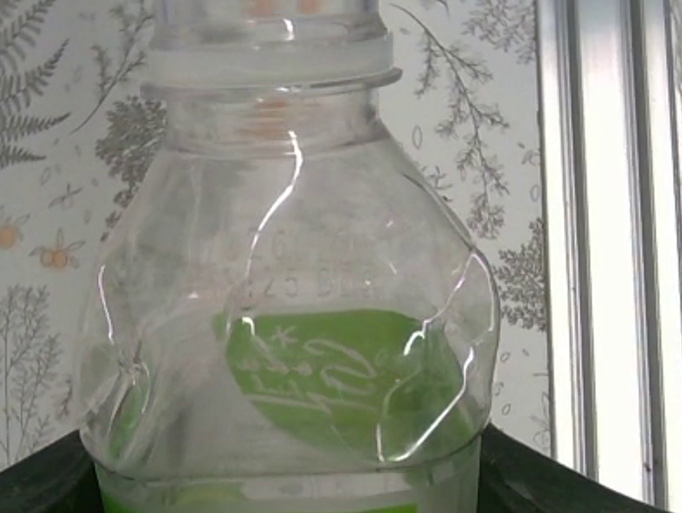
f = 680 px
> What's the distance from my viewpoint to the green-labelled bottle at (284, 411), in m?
Around 0.076 m.
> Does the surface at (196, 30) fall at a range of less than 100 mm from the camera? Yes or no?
yes
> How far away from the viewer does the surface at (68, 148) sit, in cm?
The surface at (68, 148) sits about 37.5 cm away.
